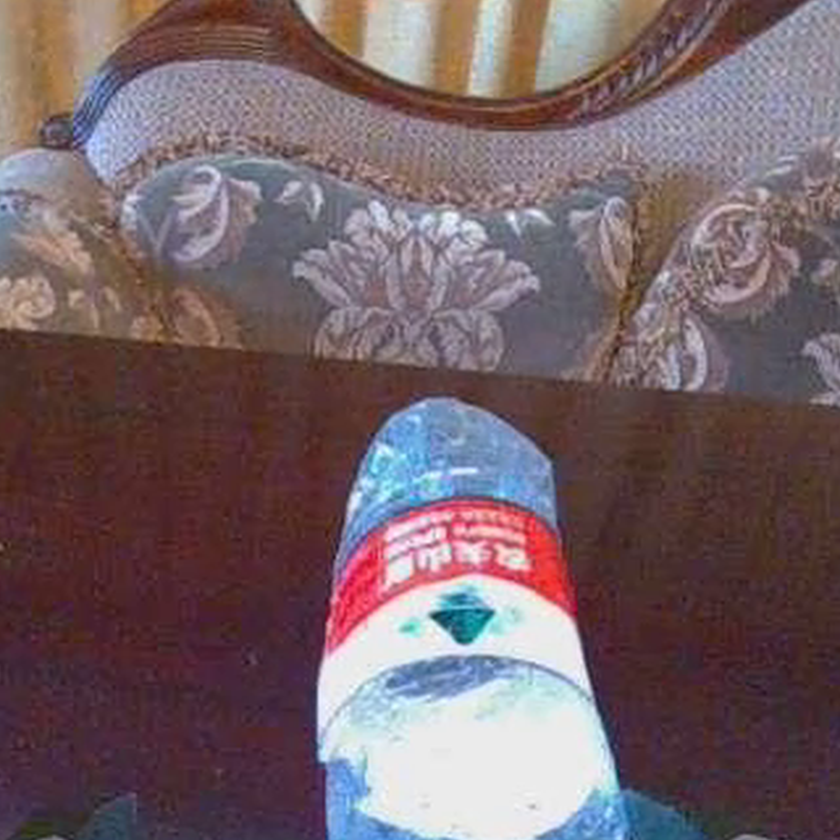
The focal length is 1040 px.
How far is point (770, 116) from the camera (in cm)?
142.9
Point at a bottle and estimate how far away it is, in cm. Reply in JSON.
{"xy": [463, 736], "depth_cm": 21.1}
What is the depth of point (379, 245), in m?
1.335
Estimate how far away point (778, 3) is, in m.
1.423
